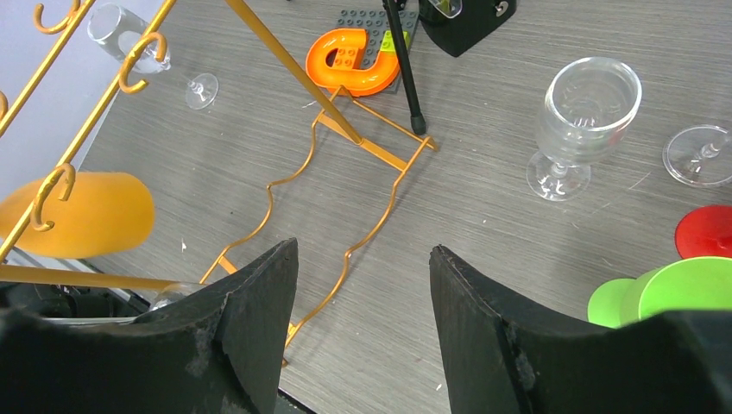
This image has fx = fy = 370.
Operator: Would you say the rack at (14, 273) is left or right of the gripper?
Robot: left
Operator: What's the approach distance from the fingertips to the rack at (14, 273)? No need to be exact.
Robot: 4 centimeters
